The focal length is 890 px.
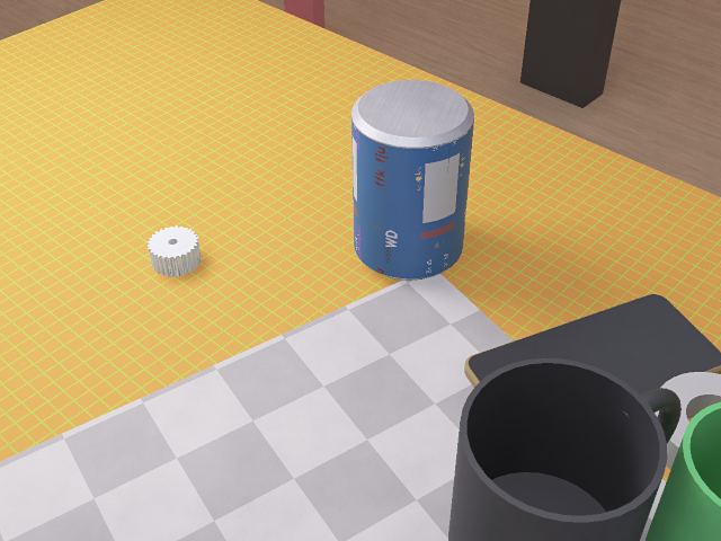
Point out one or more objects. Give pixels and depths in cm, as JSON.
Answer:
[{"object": "mug", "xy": [559, 454], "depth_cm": 44.6}, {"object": "gear", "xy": [174, 251], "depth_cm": 57.9}, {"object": "can", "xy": [410, 177], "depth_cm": 52.0}]

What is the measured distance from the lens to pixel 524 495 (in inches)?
17.71

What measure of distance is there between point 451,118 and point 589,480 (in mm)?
218

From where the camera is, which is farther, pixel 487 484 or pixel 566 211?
pixel 566 211

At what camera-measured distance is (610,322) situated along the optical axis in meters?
0.536

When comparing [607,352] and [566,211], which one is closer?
[607,352]

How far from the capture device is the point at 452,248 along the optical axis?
1.873 feet

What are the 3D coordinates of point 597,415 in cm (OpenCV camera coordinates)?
(11.2, 6.8, 41.5)

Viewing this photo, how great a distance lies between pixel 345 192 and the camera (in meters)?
0.655

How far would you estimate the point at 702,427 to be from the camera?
397 mm

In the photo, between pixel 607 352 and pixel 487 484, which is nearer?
pixel 487 484

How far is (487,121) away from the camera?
2.384 feet

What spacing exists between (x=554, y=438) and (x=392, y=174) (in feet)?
0.591

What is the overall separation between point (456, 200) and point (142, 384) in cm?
21.8

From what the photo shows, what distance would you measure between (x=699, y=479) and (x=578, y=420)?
0.233 feet

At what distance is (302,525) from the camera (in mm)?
443

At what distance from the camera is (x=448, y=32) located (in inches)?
108.14

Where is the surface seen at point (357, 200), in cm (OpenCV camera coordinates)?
(-0.2, -4.4, 55.8)
